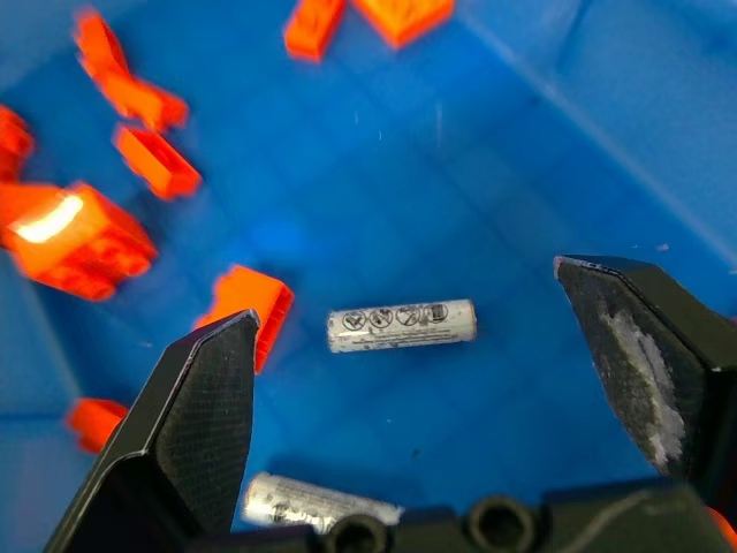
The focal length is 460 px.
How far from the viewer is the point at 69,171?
186 millimetres

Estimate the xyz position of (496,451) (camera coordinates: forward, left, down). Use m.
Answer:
(0.143, -0.042, 0.055)

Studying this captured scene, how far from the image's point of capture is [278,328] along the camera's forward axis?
0.518 ft

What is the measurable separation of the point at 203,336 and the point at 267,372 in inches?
3.04

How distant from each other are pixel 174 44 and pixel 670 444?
228mm

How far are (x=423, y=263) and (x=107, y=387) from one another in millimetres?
119

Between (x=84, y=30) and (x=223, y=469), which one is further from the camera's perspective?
(x=84, y=30)

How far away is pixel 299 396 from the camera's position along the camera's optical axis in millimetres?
153

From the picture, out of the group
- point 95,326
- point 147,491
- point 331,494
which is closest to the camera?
point 147,491

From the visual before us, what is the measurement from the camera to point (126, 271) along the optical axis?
0.163 metres

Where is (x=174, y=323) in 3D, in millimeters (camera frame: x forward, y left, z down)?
(163, 68, 17)

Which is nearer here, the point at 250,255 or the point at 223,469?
the point at 223,469

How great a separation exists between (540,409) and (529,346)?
21 millimetres

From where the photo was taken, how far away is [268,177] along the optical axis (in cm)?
17.9

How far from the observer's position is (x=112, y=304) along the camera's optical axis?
16.6cm

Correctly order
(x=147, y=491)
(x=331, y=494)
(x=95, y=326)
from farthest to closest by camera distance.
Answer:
1. (x=95, y=326)
2. (x=331, y=494)
3. (x=147, y=491)

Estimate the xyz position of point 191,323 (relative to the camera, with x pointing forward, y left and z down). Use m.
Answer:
(0.163, 0.061, 0.017)

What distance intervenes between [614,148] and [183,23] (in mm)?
191

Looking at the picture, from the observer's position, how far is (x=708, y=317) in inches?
2.62

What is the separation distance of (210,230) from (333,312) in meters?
0.061

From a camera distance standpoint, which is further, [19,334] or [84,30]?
[84,30]

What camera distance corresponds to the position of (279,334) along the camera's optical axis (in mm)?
159

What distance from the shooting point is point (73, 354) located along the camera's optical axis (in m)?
0.159
